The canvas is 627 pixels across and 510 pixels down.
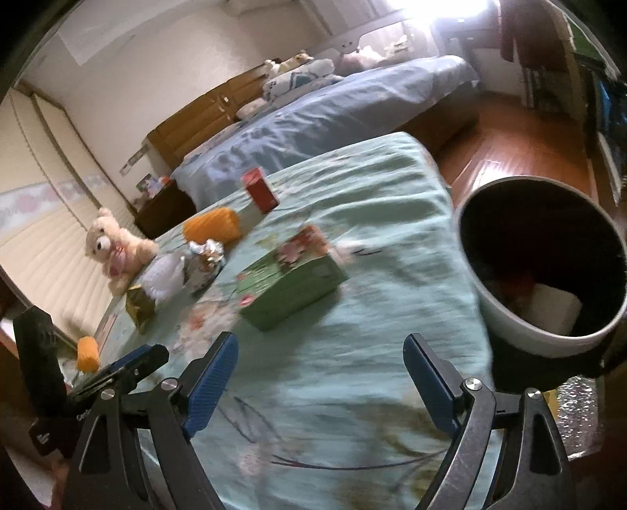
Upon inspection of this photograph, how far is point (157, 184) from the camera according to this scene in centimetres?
185.5

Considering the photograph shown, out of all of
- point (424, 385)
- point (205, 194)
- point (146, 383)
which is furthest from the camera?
point (205, 194)

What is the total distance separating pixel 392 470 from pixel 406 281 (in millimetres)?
122

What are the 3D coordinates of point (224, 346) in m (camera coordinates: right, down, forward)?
(-0.043, 0.035, 0.101)

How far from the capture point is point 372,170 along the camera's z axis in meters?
0.277

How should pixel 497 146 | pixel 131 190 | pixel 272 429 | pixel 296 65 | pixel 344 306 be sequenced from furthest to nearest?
pixel 131 190 > pixel 296 65 > pixel 497 146 > pixel 344 306 > pixel 272 429

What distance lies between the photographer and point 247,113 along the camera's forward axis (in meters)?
2.025

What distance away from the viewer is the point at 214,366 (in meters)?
0.088

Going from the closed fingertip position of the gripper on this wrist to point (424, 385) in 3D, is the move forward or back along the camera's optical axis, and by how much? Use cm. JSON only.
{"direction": "back", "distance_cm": 4.4}

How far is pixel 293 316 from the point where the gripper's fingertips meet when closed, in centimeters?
6.3

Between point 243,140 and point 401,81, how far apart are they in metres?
0.712

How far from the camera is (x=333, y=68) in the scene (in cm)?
138.4

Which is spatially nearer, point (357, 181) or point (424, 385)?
point (424, 385)

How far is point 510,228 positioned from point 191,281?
15.39 inches

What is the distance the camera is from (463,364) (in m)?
0.108

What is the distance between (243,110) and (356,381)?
8.851 ft

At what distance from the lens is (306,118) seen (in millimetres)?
616

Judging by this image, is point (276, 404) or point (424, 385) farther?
point (276, 404)

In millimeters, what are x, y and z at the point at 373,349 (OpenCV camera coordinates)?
(34, 49, 141)

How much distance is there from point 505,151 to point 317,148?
3.649 ft

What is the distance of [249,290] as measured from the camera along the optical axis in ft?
0.608

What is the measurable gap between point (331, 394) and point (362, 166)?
26.7cm

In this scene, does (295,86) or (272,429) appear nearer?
(272,429)

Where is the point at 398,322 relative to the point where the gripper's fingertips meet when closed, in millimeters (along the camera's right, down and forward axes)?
(50, -3, 16)

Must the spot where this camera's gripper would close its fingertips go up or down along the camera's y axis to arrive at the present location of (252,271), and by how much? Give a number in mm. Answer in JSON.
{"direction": "up", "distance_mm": 35}

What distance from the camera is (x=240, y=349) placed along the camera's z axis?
0.618 ft

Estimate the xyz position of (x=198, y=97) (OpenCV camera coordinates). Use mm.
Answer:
(-1279, -1836, 1852)
